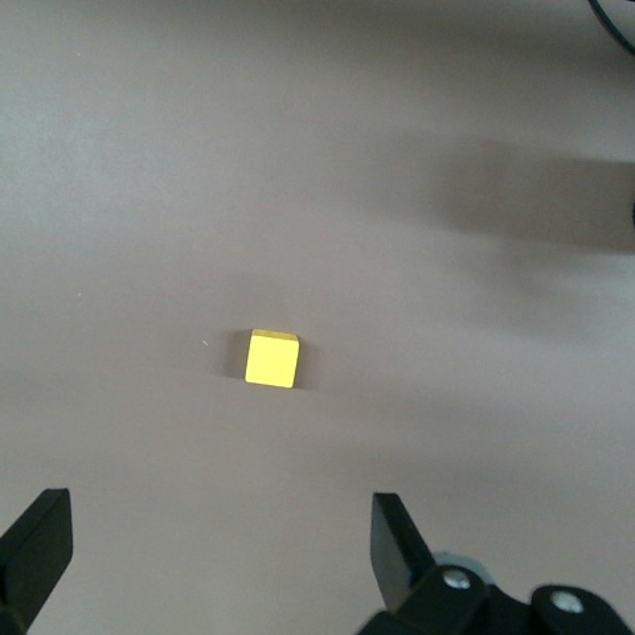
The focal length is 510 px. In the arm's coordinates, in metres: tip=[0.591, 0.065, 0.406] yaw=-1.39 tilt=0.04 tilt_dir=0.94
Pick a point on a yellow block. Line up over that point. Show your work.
Yellow block: at (273, 353)
Going straight down, the gripper lands at: (255, 346)
Gap right in the image ≈ 0.018 m
Gap up in the image ≈ -0.007 m
Image right, in the arm's axes = (cos(yaw), sin(yaw)) = (cos(-1.39), sin(-1.39)) = (0.180, -0.984)
Image up, in the arm's axes = (-sin(yaw), cos(yaw)) = (0.984, 0.180)
Move = gap right * image right + gap up * image up = 0.018 * (0.180, -0.984) + (-0.007) * (0.984, 0.180) = (-0.004, -0.019) m
New position = tip + move = (0.591, 0.065) + (-0.004, -0.019) = (0.587, 0.046) m
Distance to move = sqrt((-0.004)^2 + (-0.019)^2) = 0.019 m
Lined up already (within 0.02 m)? 0.019 < 0.02, so yes
